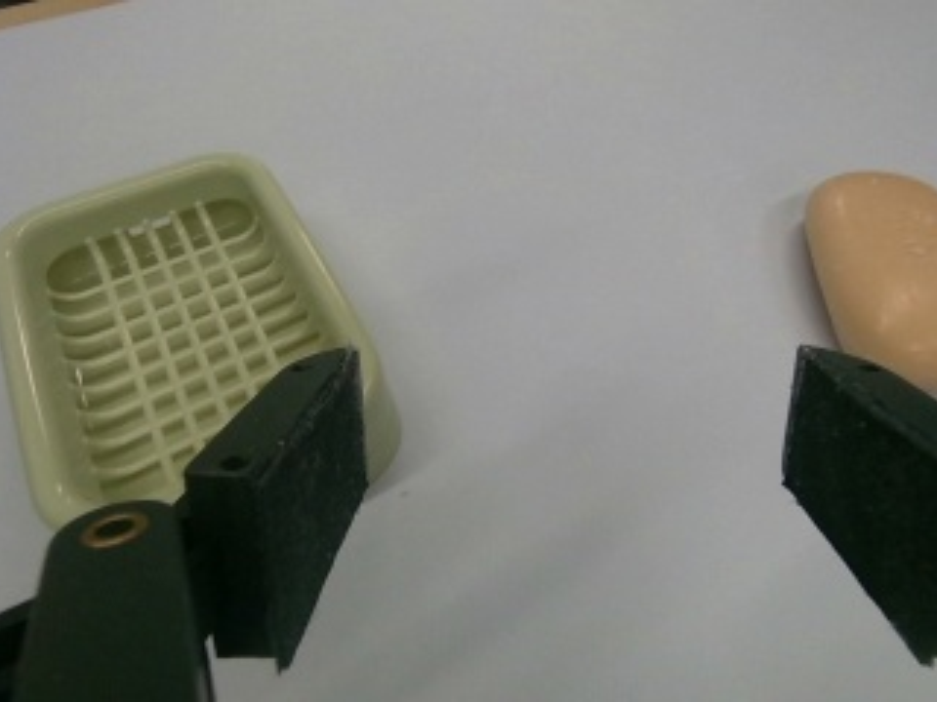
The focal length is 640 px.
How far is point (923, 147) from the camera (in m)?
0.279
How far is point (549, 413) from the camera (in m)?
0.197
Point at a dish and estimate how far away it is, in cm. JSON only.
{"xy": [183, 337], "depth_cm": 19.2}
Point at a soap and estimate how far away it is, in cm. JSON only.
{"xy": [906, 276], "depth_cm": 20.1}
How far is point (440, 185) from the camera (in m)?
0.256
